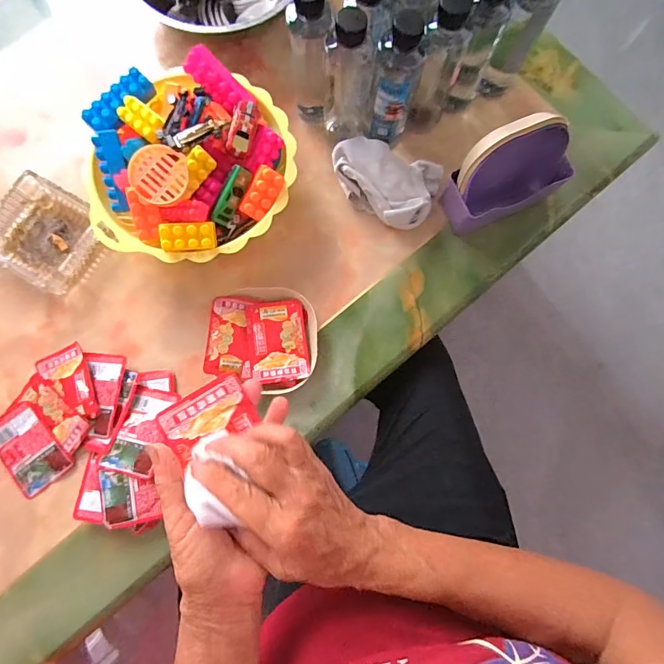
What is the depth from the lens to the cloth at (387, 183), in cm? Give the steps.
Edges: (332, 152), (436, 195)
Physical size parallel to the image plane ≈ 14.7 cm
Size in pixels = sqrt((436 - 332)^2 + (195 - 152)^2) = 113 px
Focal length ≈ 430 px
Depth = focal length * physical size / size in pixels = 430 * 14.7 / 113 = 55.9 cm
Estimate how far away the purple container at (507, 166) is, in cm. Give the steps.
Edges: (440, 200), (569, 140)
Physical size parallel to the image plane ≈ 17.0 cm
Size in pixels = sqrt((569 - 440)^2 + (200 - 140)^2) = 142 px
Depth = focal length * physical size / size in pixels = 430 * 17.0 / 142 = 51.5 cm
